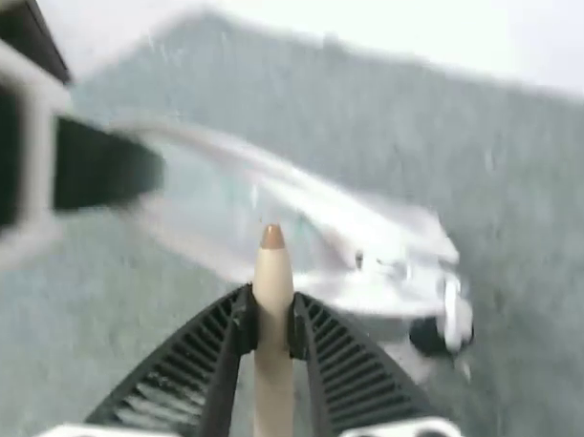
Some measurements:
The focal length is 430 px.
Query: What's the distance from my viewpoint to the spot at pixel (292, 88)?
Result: 53.5 cm.
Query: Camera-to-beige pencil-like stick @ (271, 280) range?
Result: 12.9 cm.
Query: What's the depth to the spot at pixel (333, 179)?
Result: 43.0 cm.
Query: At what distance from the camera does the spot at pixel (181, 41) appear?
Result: 66.5 cm.
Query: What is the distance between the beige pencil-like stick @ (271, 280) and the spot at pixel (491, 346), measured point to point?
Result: 19.1 cm.
